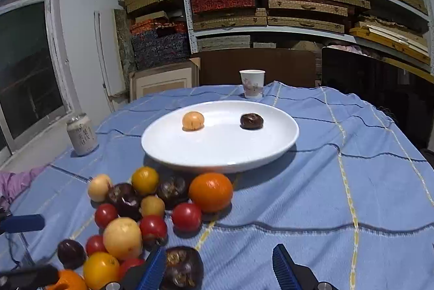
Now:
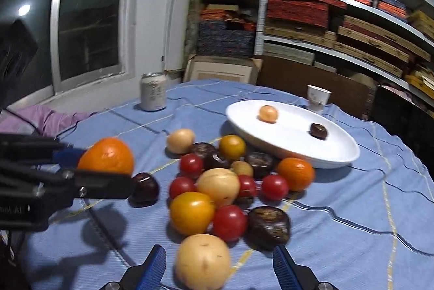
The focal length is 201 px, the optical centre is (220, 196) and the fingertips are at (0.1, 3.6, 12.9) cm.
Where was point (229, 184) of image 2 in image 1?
[128, 236]
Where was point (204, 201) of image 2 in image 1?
[106, 263]
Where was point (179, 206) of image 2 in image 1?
[86, 272]
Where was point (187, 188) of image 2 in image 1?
[97, 247]
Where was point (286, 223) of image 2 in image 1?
[194, 263]
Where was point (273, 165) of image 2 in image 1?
[187, 188]
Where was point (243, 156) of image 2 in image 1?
[157, 187]
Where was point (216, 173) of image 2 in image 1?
[116, 226]
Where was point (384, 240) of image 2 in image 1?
[341, 239]
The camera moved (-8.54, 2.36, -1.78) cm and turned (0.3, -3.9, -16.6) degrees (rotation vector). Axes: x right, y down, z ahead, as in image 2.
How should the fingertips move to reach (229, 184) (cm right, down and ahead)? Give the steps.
In image 1: (128, 236)
Lens distortion: too large to triangulate
Depth by eye ≈ 18.4 cm
Right of the camera = (x - centre x) · depth / focal length = (229 - 220) · 18.4 / 201 = 0.8 cm
Down from the camera = (y - centre y) · depth / focal length = (184 - 196) · 18.4 / 201 = -1.1 cm
From the fingertips = (right, down, depth) - fingertips = (0.8, -1.1, 18.4) - (0.1, 3.6, 12.9) = (0.7, -4.7, 5.5) cm
If I closed now, would that point be between the fingertips? no
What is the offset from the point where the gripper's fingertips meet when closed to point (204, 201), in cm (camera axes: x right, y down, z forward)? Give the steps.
In image 1: (106, 263)
Lens distortion: too large to triangulate
Depth by eye ≈ 16.7 cm
Right of the camera = (x - centre x) · depth / focal length = (204 - 220) · 16.7 / 201 = -1.3 cm
Down from the camera = (y - centre y) · depth / focal length = (201 - 196) · 16.7 / 201 = 0.4 cm
From the fingertips = (right, down, depth) - fingertips = (-1.3, 0.4, 16.7) - (0.1, 3.6, 12.9) = (-1.4, -3.2, 3.8) cm
If I closed now, would that point be between the fingertips? no
